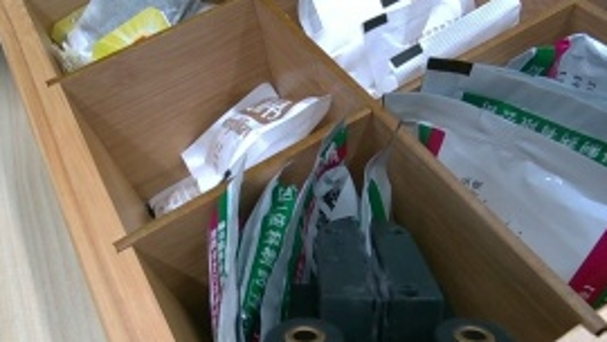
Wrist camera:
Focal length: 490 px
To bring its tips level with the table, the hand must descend 6.5 cm.
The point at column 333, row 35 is 6.0 cm above the table.
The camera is 16.3 cm above the table.
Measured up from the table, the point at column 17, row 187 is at 0.0 cm.
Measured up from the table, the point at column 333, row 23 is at 6.1 cm.
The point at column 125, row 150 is 3.9 cm above the table.
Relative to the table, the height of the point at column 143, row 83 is 6.0 cm.
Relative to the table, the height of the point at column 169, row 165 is 2.2 cm.
